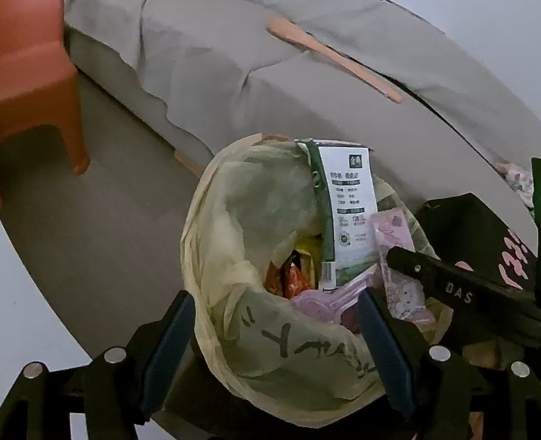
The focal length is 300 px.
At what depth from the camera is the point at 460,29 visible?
2.878 feet

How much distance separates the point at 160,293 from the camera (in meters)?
0.67

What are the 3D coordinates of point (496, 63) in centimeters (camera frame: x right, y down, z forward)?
(93.9, -65.4, 85.9)

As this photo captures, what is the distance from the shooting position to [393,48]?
0.91 m

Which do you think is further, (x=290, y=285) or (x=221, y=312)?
(x=290, y=285)

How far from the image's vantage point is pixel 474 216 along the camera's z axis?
1.409 feet

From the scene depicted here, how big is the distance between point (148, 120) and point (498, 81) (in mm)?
1236

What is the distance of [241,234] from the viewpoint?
0.20 meters

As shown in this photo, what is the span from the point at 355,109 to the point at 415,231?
427 mm

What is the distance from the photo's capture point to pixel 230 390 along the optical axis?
0.655 ft

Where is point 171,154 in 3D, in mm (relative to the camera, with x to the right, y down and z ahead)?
(-326, -215, 936)

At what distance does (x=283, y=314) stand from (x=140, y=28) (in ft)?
2.91

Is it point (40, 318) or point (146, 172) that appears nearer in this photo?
point (40, 318)

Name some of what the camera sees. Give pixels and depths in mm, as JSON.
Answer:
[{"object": "yellowish trash bag", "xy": [239, 252], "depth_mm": 186}, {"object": "pink wrapper", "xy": [393, 233], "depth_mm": 252}, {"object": "orange back scratcher", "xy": [332, 56], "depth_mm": 784}, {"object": "grey covered sofa", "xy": [212, 31], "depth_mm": 675}]

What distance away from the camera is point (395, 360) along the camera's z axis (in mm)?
78

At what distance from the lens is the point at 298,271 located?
0.894 ft

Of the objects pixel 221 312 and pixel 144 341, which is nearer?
pixel 144 341

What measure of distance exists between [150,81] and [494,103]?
1151mm
